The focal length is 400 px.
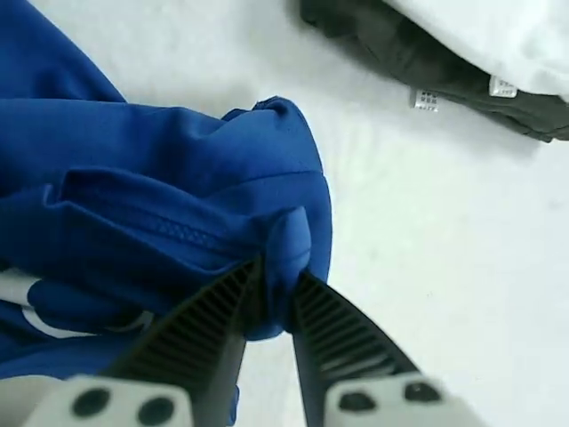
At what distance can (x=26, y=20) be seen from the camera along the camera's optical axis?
0.159 meters

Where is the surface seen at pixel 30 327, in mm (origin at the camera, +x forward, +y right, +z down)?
(149, -98, 42)

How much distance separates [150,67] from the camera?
0.184 metres

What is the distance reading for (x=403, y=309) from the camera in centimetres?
21.1

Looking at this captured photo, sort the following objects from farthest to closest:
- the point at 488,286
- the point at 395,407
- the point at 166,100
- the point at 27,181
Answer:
the point at 488,286 > the point at 166,100 > the point at 27,181 > the point at 395,407

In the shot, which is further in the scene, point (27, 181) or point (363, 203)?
point (363, 203)

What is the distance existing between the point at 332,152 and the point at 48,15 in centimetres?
14.1

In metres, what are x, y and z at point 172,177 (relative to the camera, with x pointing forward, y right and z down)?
(0.154, -0.046, -0.014)

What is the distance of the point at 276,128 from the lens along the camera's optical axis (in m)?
0.162

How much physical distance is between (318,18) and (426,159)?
0.091 m

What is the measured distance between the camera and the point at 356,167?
20.7 centimetres

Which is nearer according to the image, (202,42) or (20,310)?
(20,310)

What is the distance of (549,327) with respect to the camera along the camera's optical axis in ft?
0.764

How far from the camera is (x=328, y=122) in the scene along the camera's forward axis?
0.669 feet

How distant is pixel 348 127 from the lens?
206 mm

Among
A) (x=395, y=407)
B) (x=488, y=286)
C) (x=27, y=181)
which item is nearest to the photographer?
(x=395, y=407)

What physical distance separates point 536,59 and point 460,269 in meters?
0.109

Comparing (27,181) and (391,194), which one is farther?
(391,194)

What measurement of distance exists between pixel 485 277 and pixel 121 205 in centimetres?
19.0

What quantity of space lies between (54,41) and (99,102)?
0.035m

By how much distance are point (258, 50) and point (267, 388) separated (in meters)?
0.163

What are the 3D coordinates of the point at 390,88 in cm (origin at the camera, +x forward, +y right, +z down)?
(21.3, 5.2, -6.6)

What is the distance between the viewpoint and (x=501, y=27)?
0.581 ft
